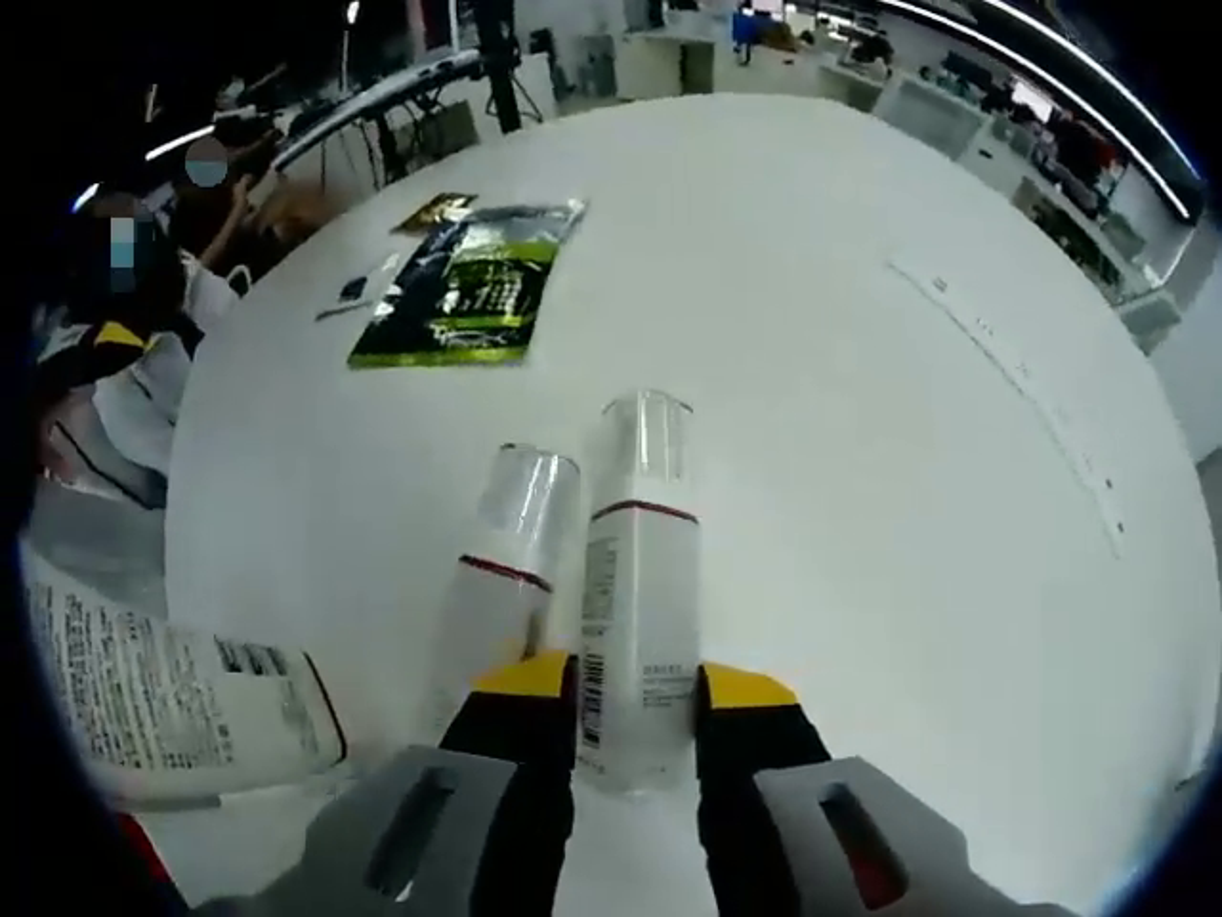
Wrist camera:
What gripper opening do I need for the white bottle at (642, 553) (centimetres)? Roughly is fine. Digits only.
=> 3
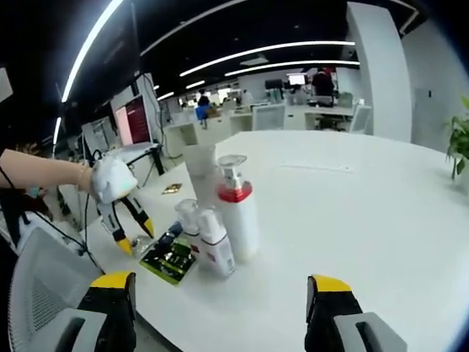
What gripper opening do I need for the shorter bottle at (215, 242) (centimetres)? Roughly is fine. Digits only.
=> 4
